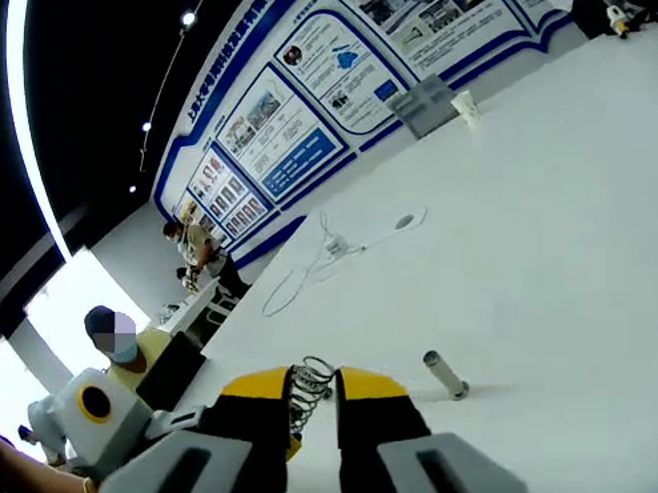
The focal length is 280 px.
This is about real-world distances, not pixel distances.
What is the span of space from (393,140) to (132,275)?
4.360m

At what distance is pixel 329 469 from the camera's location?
7.75 inches

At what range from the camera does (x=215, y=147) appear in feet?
9.675

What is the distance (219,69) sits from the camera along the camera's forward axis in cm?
223.5

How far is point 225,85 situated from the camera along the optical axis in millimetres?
2346

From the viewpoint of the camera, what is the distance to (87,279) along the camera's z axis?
321.6cm

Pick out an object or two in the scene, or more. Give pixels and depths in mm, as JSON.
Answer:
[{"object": "bare metal pin", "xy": [446, 375], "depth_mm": 172}]

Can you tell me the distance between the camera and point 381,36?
5.227 ft

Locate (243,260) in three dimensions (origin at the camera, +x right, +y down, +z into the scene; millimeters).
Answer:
(-1354, 226, 4281)

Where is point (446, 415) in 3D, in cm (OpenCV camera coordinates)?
(9.3, 13.2, 17.6)

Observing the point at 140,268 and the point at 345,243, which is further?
the point at 140,268

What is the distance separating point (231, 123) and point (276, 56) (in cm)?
94.6

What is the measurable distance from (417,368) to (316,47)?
2.326 meters

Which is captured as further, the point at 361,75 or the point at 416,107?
the point at 361,75

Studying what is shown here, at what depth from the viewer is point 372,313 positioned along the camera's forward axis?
368 millimetres

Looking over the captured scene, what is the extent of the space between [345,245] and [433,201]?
0.715 feet

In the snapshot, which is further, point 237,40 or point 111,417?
point 237,40

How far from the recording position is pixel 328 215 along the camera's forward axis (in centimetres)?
105.9
